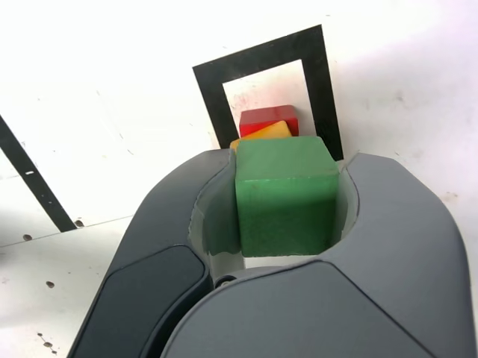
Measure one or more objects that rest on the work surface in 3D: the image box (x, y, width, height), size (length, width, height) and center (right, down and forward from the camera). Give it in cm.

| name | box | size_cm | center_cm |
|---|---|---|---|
| red block | [239, 105, 60, 32] | [3.9, 1.4, 3.9] | [2.1, -4.5, 21.5] |

